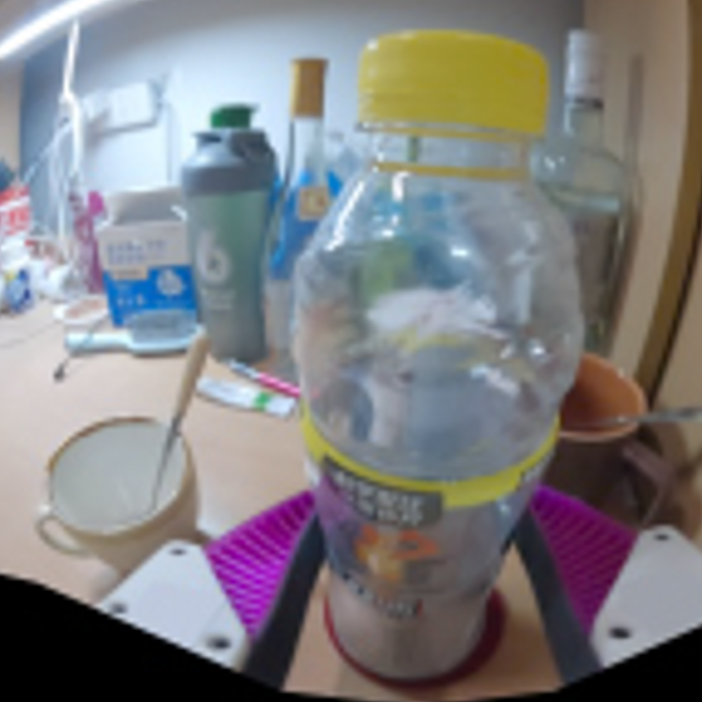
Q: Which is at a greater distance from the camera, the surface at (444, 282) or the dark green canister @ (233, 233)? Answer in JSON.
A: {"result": "dark green canister @ (233, 233)"}
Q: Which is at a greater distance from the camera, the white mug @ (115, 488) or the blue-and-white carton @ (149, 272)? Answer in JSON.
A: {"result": "blue-and-white carton"}
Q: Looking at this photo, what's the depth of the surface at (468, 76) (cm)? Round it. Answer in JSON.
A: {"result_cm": 6}
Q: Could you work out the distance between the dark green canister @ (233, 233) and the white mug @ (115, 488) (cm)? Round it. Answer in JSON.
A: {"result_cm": 24}
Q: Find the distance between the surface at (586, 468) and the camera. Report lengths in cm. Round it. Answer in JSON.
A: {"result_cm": 19}
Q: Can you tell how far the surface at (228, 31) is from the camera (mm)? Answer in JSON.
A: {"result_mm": 520}
